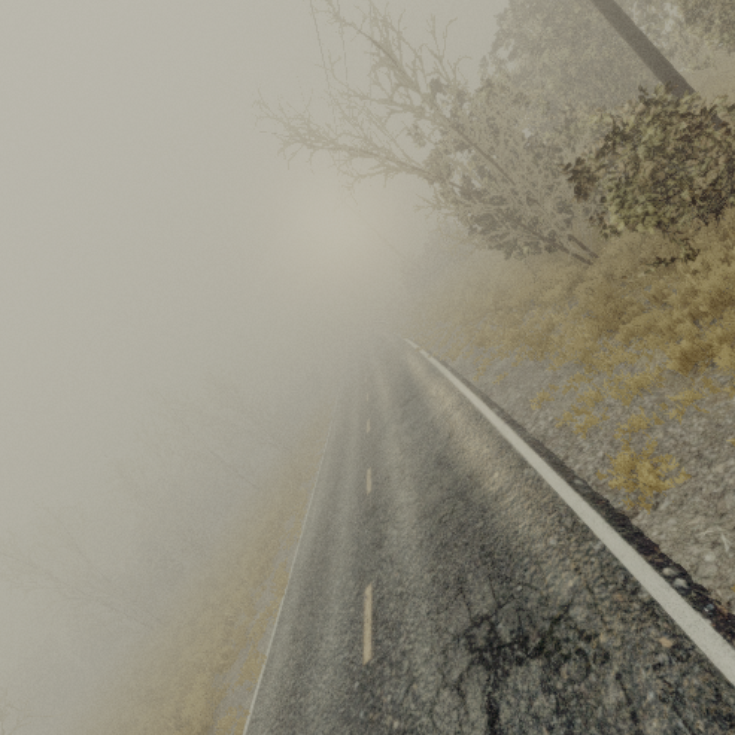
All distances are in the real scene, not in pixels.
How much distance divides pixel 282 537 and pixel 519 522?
46.4 ft

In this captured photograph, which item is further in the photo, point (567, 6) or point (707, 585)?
point (567, 6)

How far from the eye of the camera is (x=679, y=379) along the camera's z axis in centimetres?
618

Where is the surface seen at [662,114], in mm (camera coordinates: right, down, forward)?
(4538, -3911, 7613)

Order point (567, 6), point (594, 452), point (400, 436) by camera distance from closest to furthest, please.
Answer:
point (594, 452), point (400, 436), point (567, 6)

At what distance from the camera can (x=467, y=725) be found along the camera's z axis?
457cm

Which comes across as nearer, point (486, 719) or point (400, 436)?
point (486, 719)

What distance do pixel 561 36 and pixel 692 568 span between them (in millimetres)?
16239

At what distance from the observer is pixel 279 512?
22583 mm

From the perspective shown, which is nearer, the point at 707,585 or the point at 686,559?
the point at 707,585

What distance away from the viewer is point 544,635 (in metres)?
4.66

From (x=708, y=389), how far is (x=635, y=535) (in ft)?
6.65

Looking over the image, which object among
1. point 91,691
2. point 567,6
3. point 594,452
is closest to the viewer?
point 594,452

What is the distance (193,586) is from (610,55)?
31723mm

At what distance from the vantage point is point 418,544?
8094 millimetres

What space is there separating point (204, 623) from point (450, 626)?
50.1ft

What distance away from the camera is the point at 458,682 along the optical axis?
16.6 feet

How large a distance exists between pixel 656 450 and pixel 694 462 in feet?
1.82

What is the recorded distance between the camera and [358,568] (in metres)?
9.43

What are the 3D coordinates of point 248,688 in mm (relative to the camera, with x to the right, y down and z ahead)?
(-2592, 6927, 10174)

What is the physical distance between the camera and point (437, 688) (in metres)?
5.25

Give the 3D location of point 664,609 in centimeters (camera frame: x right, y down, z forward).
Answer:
(239, 196, 398)
